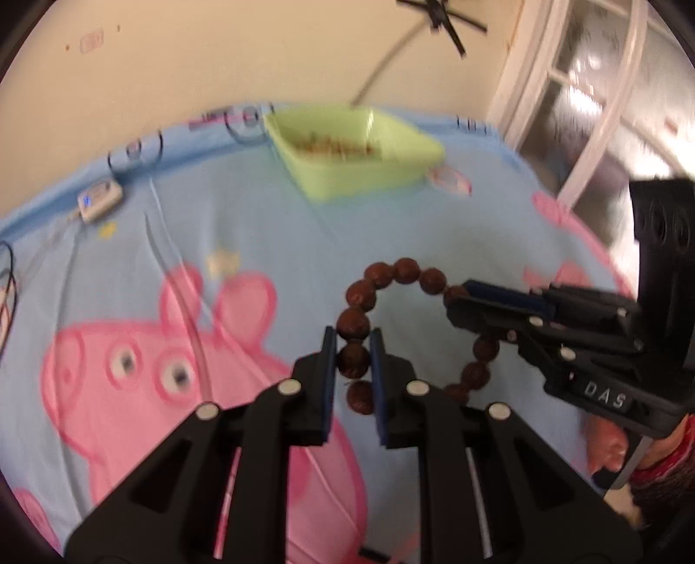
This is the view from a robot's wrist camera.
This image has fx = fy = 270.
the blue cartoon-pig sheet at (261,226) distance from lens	21.6cm
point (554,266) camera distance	25.1cm
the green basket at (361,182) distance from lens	23.8cm
